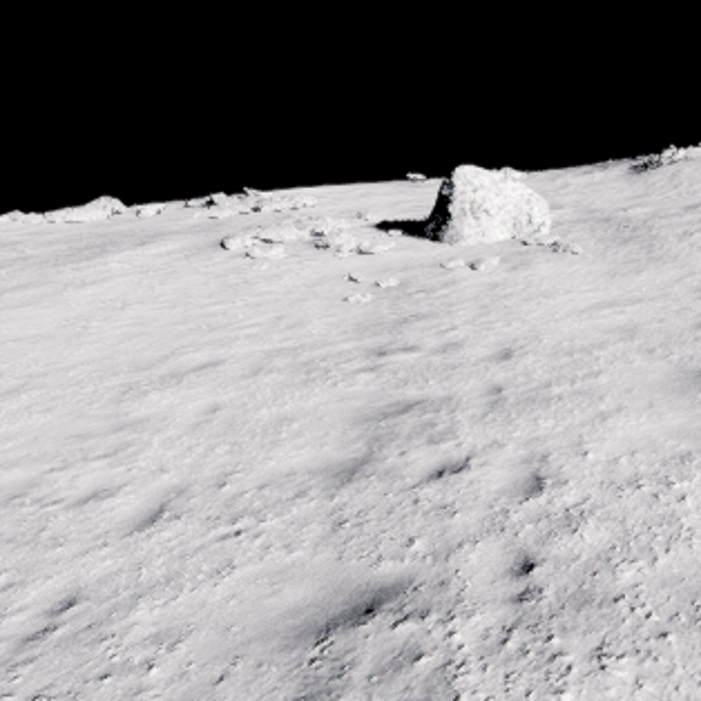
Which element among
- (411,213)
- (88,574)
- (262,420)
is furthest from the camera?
(411,213)

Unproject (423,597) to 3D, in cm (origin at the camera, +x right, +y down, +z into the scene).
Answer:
(62, 199, 596)

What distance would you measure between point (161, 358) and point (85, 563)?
246 inches

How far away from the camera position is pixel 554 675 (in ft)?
15.9

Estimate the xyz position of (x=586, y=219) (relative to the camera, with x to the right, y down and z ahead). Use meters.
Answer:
(7.33, -4.07, 21.27)

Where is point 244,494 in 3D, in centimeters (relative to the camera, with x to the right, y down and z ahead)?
(-115, 159, 834)

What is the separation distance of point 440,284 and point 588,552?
10311 mm

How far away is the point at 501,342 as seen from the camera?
466 inches

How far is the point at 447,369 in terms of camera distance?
11.0m

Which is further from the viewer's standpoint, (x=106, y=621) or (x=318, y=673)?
(x=106, y=621)

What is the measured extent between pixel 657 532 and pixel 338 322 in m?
8.76

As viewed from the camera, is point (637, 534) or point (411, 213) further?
point (411, 213)

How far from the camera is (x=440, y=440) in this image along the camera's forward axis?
878 centimetres

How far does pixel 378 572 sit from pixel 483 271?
11.2m

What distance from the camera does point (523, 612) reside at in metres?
5.53

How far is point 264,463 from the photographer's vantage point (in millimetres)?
8985

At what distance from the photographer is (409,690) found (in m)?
5.02

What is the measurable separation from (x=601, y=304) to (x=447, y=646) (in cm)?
923

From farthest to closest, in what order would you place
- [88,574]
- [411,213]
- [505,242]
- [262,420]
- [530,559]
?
1. [411,213]
2. [505,242]
3. [262,420]
4. [88,574]
5. [530,559]

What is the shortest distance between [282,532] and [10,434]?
18.6 feet

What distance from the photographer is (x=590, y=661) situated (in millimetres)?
4892

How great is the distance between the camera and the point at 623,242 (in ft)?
58.9
